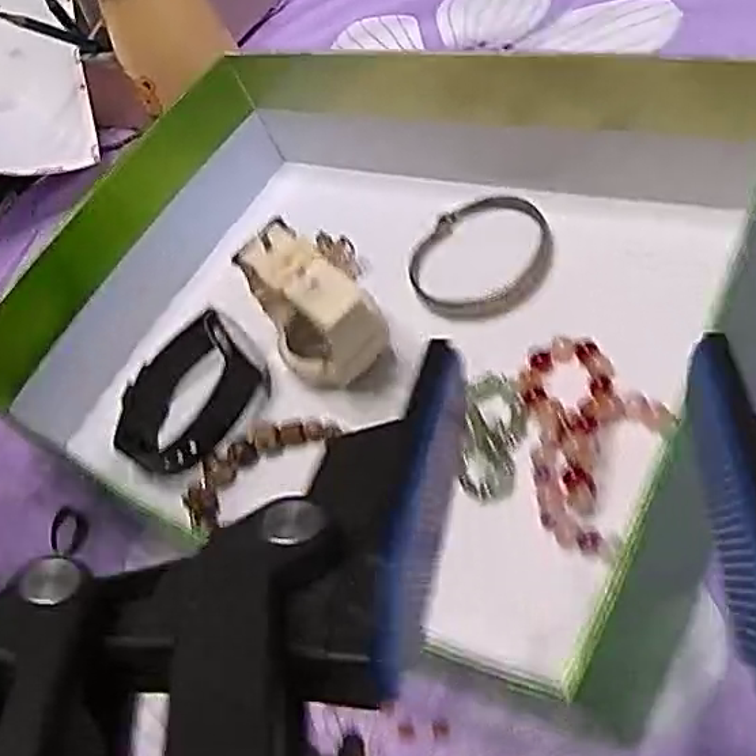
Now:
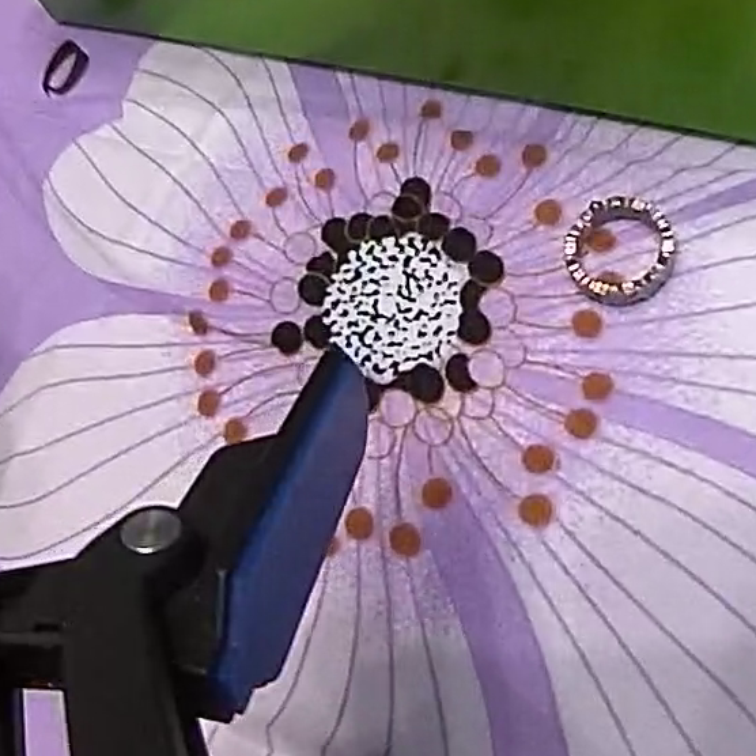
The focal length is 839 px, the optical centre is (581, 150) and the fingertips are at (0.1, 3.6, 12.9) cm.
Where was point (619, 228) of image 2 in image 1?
out of view
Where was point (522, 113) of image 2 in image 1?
[431, 691]
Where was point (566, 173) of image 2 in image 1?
[464, 748]
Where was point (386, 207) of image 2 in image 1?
[332, 749]
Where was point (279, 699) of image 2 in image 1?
out of view
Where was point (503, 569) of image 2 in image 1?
out of view
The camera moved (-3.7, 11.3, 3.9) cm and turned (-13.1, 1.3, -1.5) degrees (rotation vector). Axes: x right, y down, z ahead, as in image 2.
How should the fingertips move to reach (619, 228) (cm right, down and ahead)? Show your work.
Match in image 1: out of view, so can't triangulate
Depth by eye: about 17.0 cm
Right of the camera = (x - centre x) * depth / focal length = (619 - 581) * 17.0 / 839 = 0.8 cm
Down from the camera = (y - centre y) * depth / focal length = (228 - 150) * 17.0 / 839 = 1.6 cm
Offset = (right, down, depth) - fingertips = (0.8, 1.6, 17.0) - (0.1, 3.6, 12.9) = (0.7, -2.0, 4.1) cm
Between the fingers? no
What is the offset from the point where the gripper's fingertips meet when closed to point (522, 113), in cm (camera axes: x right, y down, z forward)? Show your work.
Match in image 1: (431, 691)
Lens distortion: too large to triangulate
Depth by eye: about 19.4 cm
Right of the camera = (x - centre x) * depth / focal length = (522 - 581) * 19.4 / 839 = -1.4 cm
Down from the camera = (y - centre y) * depth / focal length = (113 - 150) * 19.4 / 839 = -0.9 cm
Offset = (right, down, depth) - fingertips = (-1.4, -0.9, 19.4) - (0.1, 3.6, 12.9) = (-1.5, -4.5, 6.5) cm
Between the fingers? no
